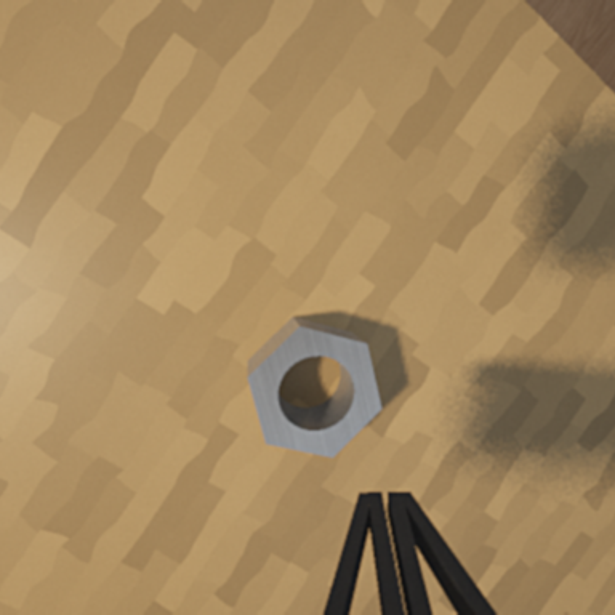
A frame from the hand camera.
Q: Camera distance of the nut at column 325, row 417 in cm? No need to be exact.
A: 14 cm
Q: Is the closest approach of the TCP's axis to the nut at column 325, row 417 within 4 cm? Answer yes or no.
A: yes
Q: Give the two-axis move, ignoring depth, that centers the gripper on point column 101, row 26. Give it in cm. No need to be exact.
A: 8 cm left and 10 cm up
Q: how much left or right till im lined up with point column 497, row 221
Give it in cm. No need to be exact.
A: 5 cm right
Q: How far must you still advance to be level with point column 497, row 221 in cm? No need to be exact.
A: 9 cm
